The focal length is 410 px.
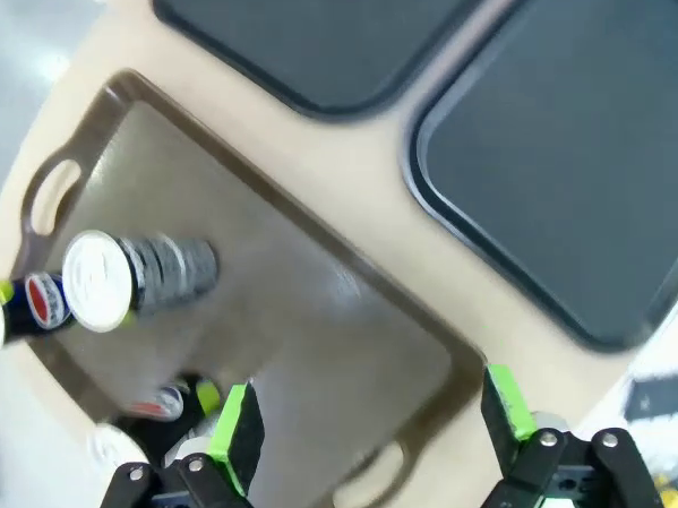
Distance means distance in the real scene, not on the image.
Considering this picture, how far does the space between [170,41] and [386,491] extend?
412mm

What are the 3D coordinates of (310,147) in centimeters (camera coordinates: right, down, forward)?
(-2.1, -7.8, 29.2)

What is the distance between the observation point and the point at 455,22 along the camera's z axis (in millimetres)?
266

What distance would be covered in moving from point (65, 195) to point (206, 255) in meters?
0.172

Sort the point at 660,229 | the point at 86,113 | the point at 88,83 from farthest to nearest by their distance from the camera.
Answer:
the point at 88,83 > the point at 86,113 > the point at 660,229

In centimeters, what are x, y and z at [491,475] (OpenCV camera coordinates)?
(13.2, 19.0, 30.0)

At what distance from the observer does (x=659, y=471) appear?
0.420m

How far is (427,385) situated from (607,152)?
0.227 metres

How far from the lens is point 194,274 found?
266 millimetres

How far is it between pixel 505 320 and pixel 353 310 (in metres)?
0.114

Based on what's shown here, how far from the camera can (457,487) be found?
30.5cm

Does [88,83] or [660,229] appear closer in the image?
[660,229]

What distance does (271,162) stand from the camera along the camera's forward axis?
0.978ft

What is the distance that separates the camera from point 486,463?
11.80 inches

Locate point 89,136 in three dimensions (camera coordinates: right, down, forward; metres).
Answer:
(-0.217, -0.104, 0.303)

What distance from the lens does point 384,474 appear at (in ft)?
0.989

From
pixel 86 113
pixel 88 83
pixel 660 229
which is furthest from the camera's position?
pixel 88 83

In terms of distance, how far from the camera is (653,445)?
416 mm

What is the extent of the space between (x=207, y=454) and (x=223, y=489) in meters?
0.017

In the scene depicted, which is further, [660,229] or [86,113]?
[86,113]

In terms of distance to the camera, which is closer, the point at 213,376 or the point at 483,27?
the point at 483,27

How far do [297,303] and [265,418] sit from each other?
4.07 inches

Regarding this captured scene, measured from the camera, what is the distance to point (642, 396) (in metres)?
0.409
